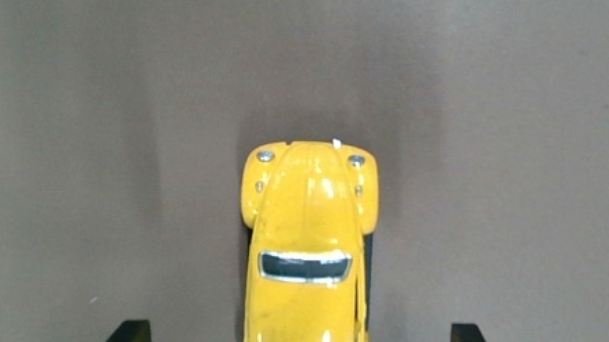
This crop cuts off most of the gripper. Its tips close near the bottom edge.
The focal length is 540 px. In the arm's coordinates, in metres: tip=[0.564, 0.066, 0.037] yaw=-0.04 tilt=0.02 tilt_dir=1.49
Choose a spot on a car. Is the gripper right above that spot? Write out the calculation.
Car: at (303, 285)
Where the gripper would land: (306, 329)
Error right in the image ≈ -0.001 m
Error up in the image ≈ 0.014 m
Image right, in the arm's axes = (cos(yaw), sin(yaw)) = (cos(-0.04), sin(-0.04)) = (0.999, -0.040)
Image up, in the arm's axes = (-sin(yaw), cos(yaw)) = (0.040, 0.999)
Move = error right × image right + error up × image up = -0.001 × (0.999, -0.040) + 0.014 × (0.040, 0.999) = (0.000, 0.014) m
Goal = tip + move = (0.564, 0.066) + (0.000, 0.014) = (0.564, 0.080) m
Length of the move = √(0.000² + 0.014²) = 0.014 m
Lined up (within 0.02 m)? 0.014 < 0.02, so yes
